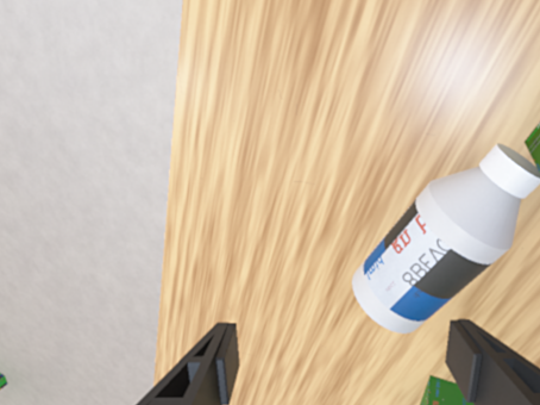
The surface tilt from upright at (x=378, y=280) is 50°.
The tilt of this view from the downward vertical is 36°.
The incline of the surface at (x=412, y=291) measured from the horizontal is 1°.
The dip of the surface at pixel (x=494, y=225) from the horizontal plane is 38°.
